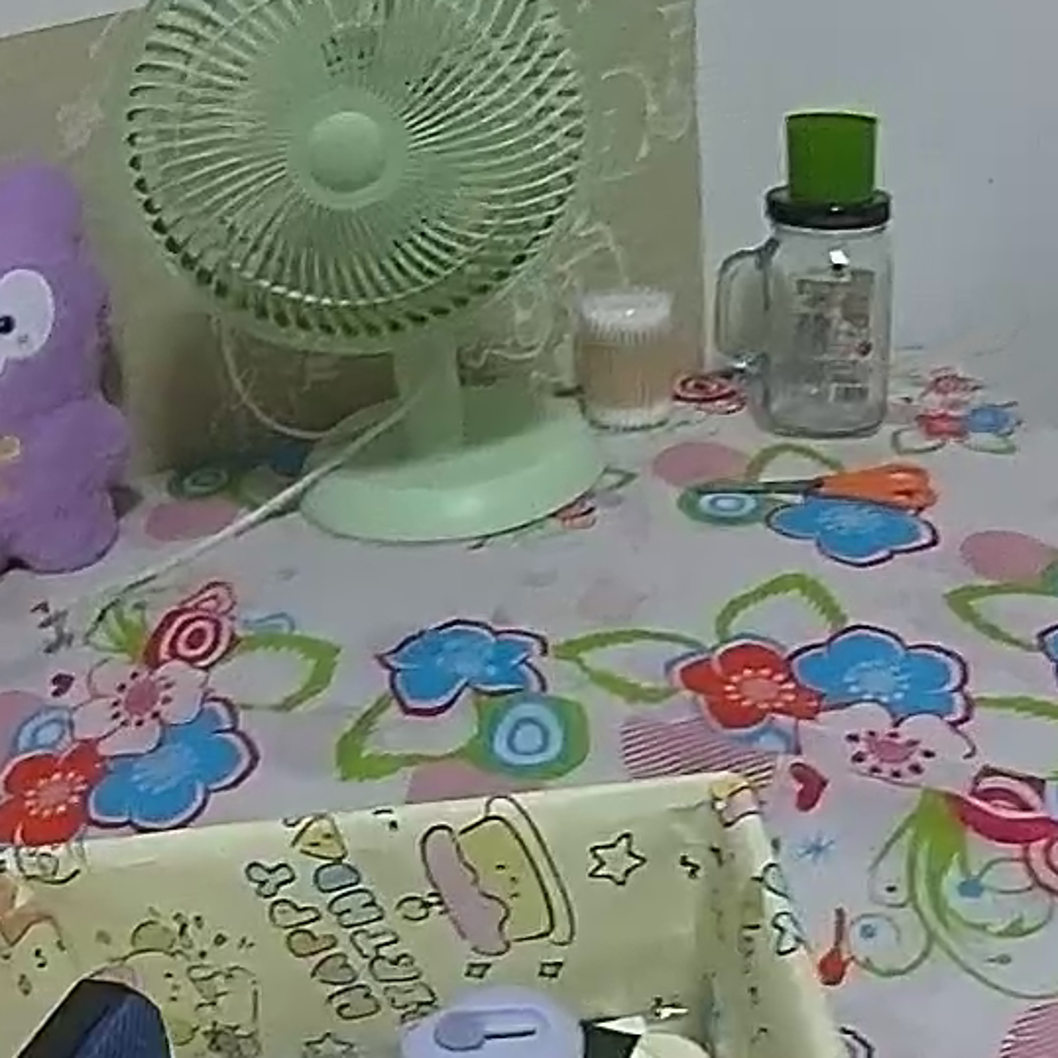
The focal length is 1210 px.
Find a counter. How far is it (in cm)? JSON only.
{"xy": [1045, 848], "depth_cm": 39.9}
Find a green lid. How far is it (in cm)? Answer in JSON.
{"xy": [834, 158], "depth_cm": 61.8}
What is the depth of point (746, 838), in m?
0.276
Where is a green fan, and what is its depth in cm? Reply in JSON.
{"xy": [366, 176], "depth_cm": 46.4}
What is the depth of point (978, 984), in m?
0.353
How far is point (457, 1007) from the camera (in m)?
0.292
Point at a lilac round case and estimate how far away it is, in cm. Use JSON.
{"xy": [504, 1035], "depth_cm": 28.6}
